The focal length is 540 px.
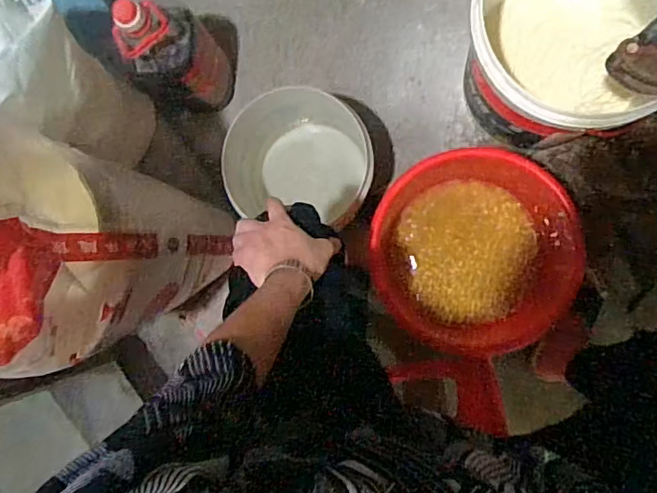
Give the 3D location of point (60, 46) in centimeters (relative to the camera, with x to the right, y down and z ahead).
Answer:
(-40.4, -30.2, 81.9)

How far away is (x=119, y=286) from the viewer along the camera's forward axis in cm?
74.3

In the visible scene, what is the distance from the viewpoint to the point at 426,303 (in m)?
1.054

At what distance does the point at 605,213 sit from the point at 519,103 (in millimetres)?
387

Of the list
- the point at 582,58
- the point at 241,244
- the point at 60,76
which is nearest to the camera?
the point at 241,244

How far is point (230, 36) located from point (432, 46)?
0.450 metres

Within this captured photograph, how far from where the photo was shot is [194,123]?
1090mm

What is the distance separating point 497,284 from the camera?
3.402 feet

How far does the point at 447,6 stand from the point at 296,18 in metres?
0.339

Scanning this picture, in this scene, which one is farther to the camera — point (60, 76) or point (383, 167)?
point (383, 167)

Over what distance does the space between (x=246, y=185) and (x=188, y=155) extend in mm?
132

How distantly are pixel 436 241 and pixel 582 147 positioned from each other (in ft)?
1.104

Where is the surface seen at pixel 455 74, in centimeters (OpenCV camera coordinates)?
(27.2, -36.8, 116.4)

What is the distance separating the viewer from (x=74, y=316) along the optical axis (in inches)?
26.93

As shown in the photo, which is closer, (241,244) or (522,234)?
(241,244)

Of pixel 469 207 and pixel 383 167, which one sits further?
pixel 383 167

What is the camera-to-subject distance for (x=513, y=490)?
18.11 inches

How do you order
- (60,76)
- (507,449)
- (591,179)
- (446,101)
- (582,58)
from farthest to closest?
(446,101)
(591,179)
(582,58)
(60,76)
(507,449)

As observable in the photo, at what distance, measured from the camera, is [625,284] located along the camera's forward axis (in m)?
1.070

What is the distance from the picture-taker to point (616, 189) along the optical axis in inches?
41.40

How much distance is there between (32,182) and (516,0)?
86.5 cm

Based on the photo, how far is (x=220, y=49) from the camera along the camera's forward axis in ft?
3.863

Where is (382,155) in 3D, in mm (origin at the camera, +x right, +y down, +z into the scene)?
(120, -200, 1198)
